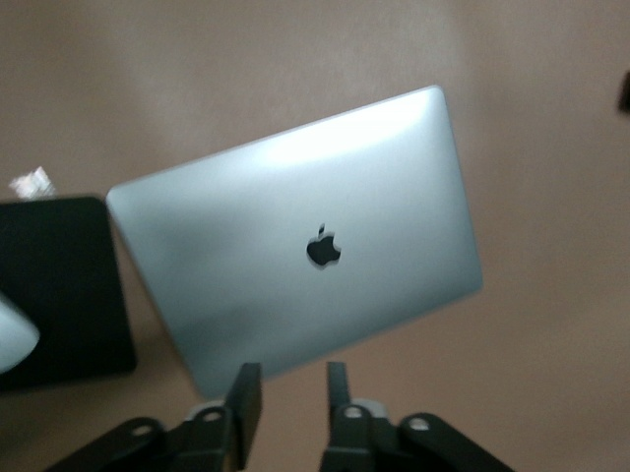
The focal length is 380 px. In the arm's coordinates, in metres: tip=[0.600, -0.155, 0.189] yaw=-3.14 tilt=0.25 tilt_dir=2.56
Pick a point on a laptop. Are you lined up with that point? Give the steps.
Laptop: at (296, 241)
Going straight down, the gripper lands at: (262, 265)
Error right in the image ≈ 0.032 m
Error up in the image ≈ 0.020 m
Image right, in the arm's axes = (cos(yaw), sin(yaw)) = (cos(-3.14), sin(-3.14)) = (-1.000, -0.002)
Image up, in the arm's axes = (-sin(yaw), cos(yaw)) = (0.002, -1.000)
Move = error right · image right + error up · image up = 0.032 · (-1.000, -0.002) + 0.020 · (0.002, -1.000) = (-0.032, -0.020) m
New position = tip + move = (0.600, -0.155) + (-0.032, -0.020) = (0.568, -0.175) m
Length of the move = √((-0.032)² + (-0.020)²) = 0.038 m
Lined up (within 0.02 m)? 0.038 ≥ 0.02, so no
